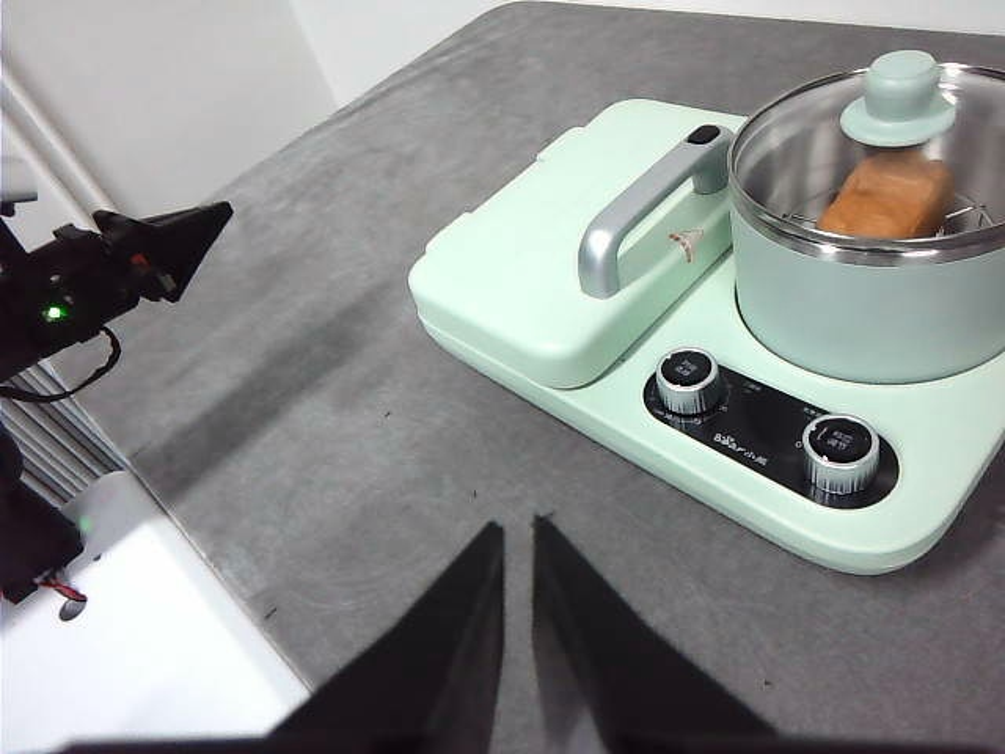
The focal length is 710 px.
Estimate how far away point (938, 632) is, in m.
0.331
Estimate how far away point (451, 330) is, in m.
0.470
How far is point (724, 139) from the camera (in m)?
0.427
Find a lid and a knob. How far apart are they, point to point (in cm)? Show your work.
Lid: pixel (793, 156), depth ~ 38.4 cm
Knob: pixel (839, 443), depth ~ 32.8 cm
Offset in the image plane ~ 15.0 cm
Depth offset = 38.4 - 32.8 = 5.6 cm
Total distance = sqrt(offset in the image plane**2 + depth offset**2) = sqrt(15.0**2 + 5.6**2) = 16.0 cm
